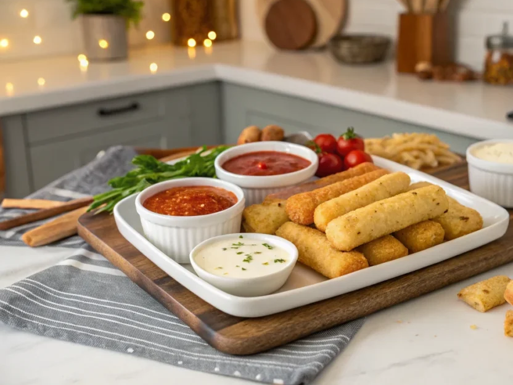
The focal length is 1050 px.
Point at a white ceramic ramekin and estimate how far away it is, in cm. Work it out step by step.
Position in the image: (254, 282)
Endpoints: (195, 272), (295, 264)
Size in the image = sqrt((295 - 195)^2 + (272 - 264)^2) = 100 px
Real size ≈ 8.0 cm
Distance = focal length * real size / size in the image = 1050 * 8.0 / 100 = 84.0 cm
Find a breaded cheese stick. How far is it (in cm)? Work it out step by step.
Position in the image: (386, 217)
Endpoints: (327, 238), (445, 195)
Size in the image = sqrt((445 - 327)^2 + (238 - 195)^2) = 126 px
Real size ≈ 10.8 cm
Distance = focal length * real size / size in the image = 1050 * 10.8 / 126 = 90.0 cm
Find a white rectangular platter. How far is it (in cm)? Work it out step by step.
Position in the image: (310, 279)
Endpoints: (155, 263), (505, 229)
Size in the image = sqrt((505 - 155)^2 + (263 - 229)^2) = 352 px
Real size ≈ 30.0 cm
Distance = focal length * real size / size in the image = 1050 * 30.0 / 352 = 89.5 cm
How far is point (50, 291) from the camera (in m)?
0.902
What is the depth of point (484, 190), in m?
1.069
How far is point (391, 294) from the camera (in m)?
0.877
